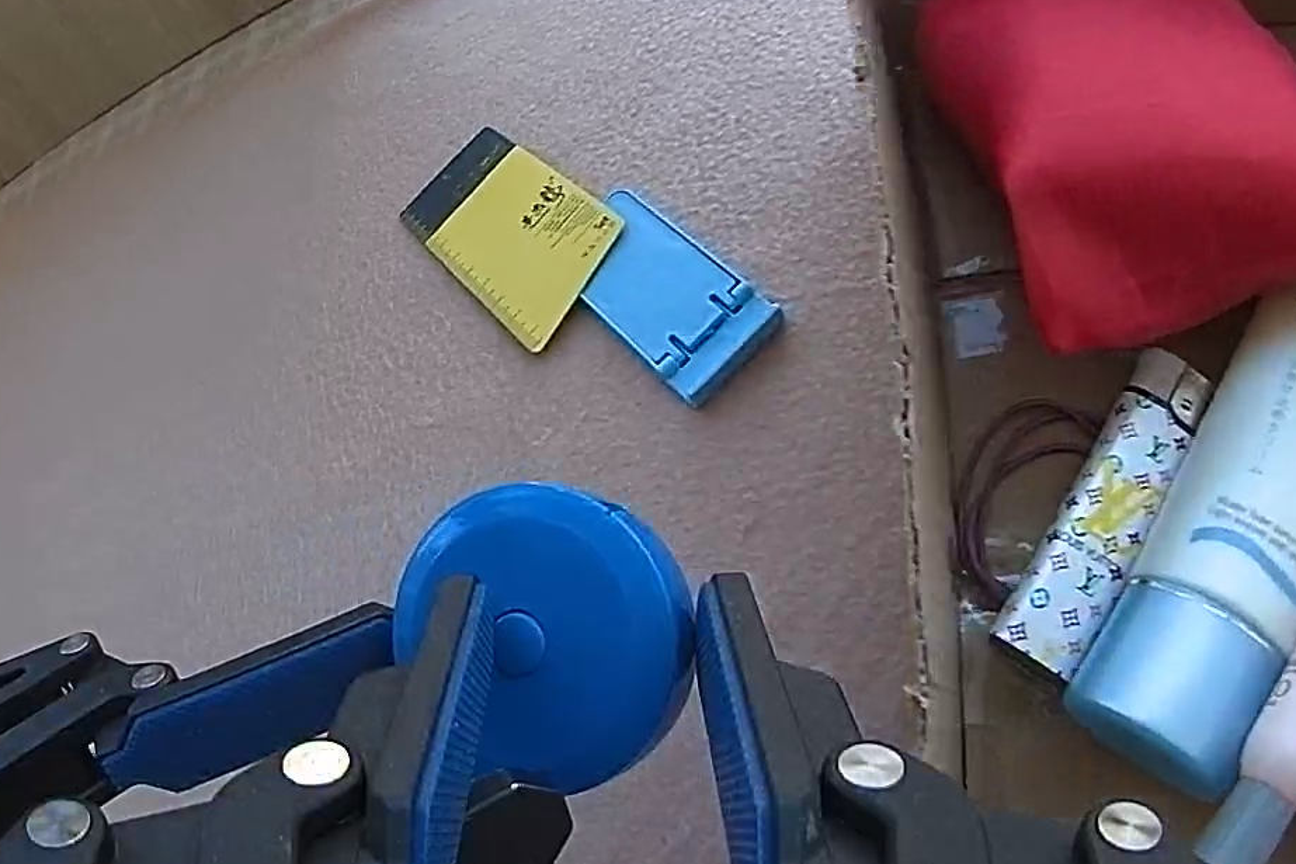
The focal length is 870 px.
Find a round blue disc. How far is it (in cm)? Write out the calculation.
Pixel: (589, 609)
Edges: (457, 503), (645, 754)
Size in the image = sqrt((645 - 457)**2 + (754 - 503)**2) = 314 px
Actual size ~ 4.7 cm
Depth = focal length * actual size / size in the image = 870 * 4.7 / 314 = 13.0 cm
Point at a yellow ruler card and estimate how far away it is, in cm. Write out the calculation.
Pixel: (503, 222)
Edges: (467, 286), (568, 179)
Size in the image = sqrt((568 - 467)**2 + (286 - 179)**2) = 147 px
Actual size ~ 5.0 cm
Depth = focal length * actual size / size in the image = 870 * 5.0 / 147 = 29.6 cm
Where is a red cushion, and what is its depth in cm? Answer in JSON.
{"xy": [1159, 146], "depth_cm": 14.8}
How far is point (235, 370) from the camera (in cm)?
33.5
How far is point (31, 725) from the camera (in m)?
0.12
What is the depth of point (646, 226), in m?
0.27
